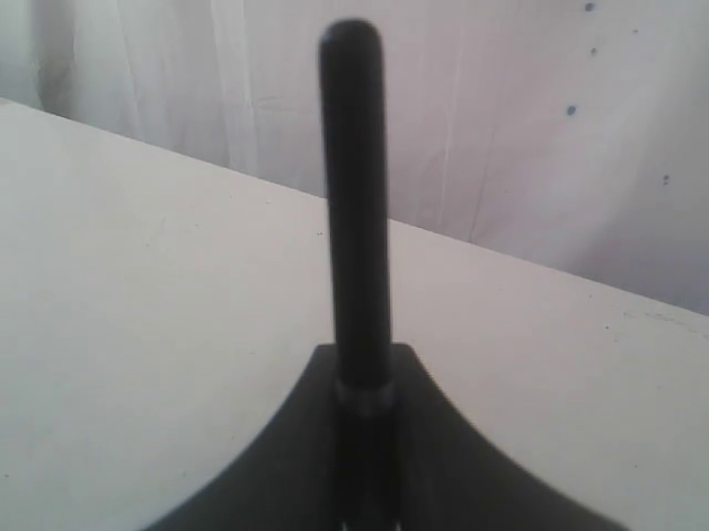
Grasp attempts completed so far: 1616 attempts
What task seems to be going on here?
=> No clear task is visible.
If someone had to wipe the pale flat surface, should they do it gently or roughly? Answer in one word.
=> Gently
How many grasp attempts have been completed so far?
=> 1616 attempts
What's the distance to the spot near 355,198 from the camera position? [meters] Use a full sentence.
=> The estimated depth of the spot near 355,198 from the camera is 0.085 m.
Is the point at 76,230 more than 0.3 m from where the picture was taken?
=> Yes.
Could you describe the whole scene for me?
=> A dark, blurry rod-like shape with a rounded top rises up the middle of the view, widening into a dark sloped form at the bottom. Behind it is a plain pale surface with a few small specks. Further back is a whitish, slightly creased backdrop with several dark dots on the right.
